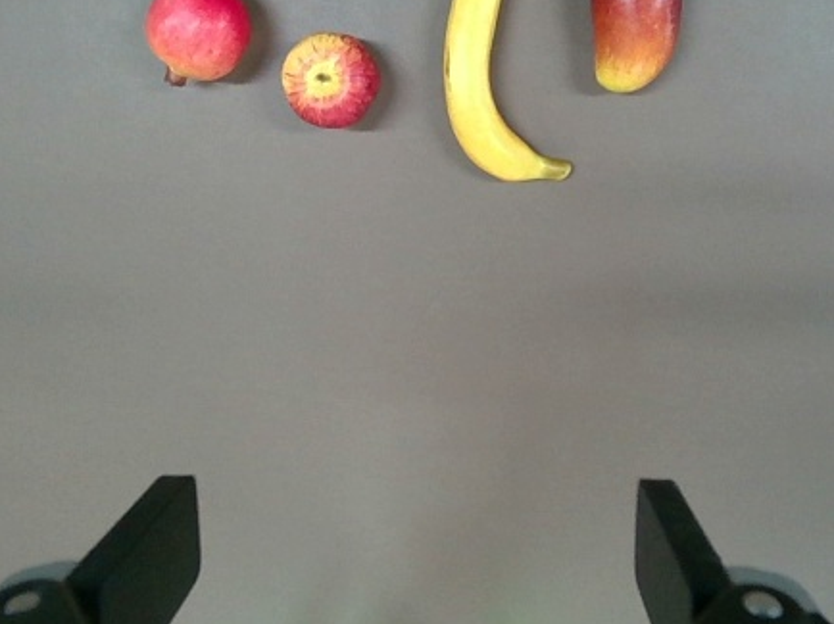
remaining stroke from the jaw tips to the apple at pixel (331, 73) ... 40.1 cm.
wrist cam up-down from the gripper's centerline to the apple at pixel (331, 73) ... 14.8 cm up.
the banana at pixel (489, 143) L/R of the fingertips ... Right.
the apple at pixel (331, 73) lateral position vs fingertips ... 8.8 cm left.
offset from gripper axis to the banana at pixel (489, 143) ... 2.9 cm right / 9.8 cm up.
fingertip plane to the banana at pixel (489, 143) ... 42.6 cm.
